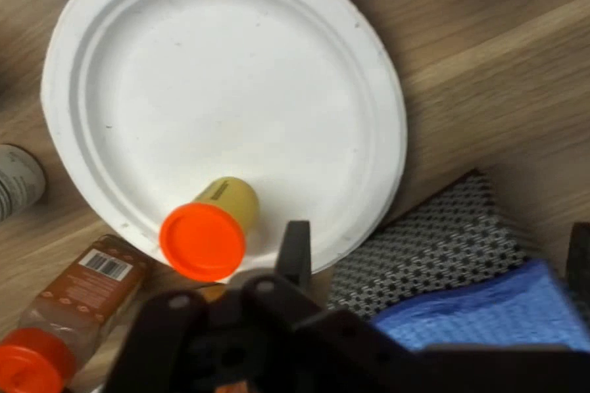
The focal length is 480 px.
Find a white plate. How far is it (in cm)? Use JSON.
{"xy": [220, 75], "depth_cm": 29.1}
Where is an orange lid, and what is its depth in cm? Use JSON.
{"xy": [203, 236], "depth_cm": 27.7}
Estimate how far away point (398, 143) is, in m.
0.281
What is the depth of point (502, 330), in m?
0.244
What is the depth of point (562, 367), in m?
0.091
